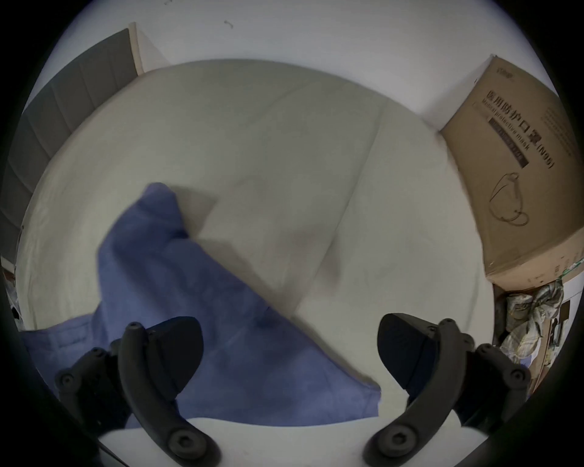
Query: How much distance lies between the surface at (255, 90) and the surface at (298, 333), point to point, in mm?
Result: 420 millimetres
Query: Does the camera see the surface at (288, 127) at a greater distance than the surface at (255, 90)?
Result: no
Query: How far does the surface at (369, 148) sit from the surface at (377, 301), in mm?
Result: 234 millimetres
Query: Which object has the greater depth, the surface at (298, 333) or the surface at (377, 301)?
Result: the surface at (377, 301)
